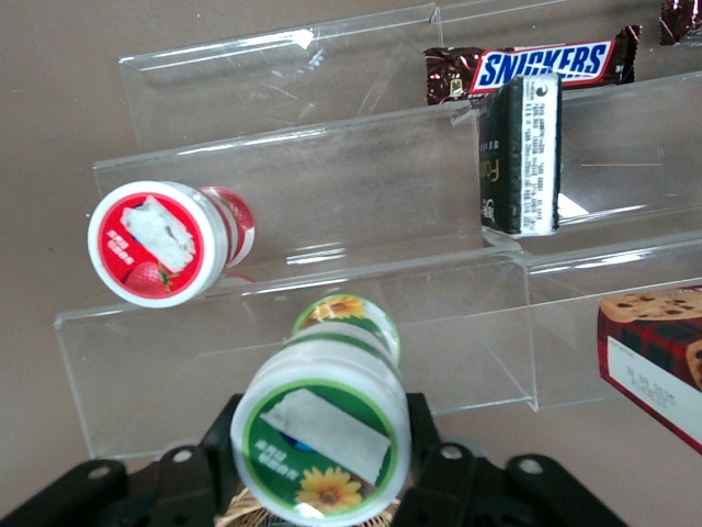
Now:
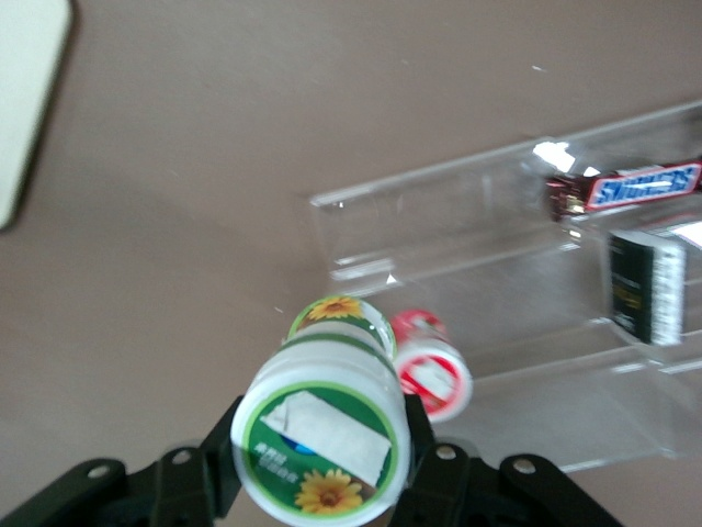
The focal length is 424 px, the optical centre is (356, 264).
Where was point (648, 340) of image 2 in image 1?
[511, 228]
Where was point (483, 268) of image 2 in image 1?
[349, 179]
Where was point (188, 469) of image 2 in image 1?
on the gripper
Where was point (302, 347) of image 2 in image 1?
moved
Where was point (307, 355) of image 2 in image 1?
moved
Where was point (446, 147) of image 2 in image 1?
[310, 15]
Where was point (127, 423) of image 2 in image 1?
out of view
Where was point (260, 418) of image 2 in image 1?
moved
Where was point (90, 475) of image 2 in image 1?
on the gripper
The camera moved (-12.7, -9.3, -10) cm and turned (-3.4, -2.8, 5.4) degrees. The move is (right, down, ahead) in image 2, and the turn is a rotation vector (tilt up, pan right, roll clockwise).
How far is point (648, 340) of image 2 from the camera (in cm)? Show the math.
In image 1: (511, 228)
Lens distortion: small
Without the rotation = (511, 228) rotated by (3.4, 2.8, -5.4) degrees = (531, 186)
Parallax in y = 186 - 340 = -154 px
Pixels from centre = 186 - 264 = -78 px
Depth = (focal length × move down - pixels from centre × move ahead) / parallax = (424 × (-9.3) - (-78) × (-10)) / (-154) = (-3943.2 - 780) / (-154) = -4723.2 / (-154) = 30.7 cm
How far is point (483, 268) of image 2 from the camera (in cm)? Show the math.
In image 1: (349, 179)
Lens distortion: small
Without the rotation = (349, 179) rotated by (3.4, 2.8, -5.4) degrees = (360, 153)
Parallax in x = 360 - 483 = -123 px
Pixels from centre = 360 - 356 = 4 px
Depth = (focal length × move right - pixels from centre × move ahead) / parallax = (424 × (-12.7) - 4 × (-10)) / (-123) = (-5384.8 - (-40)) / (-123) = -5344.8 / (-123) = 43.5 cm
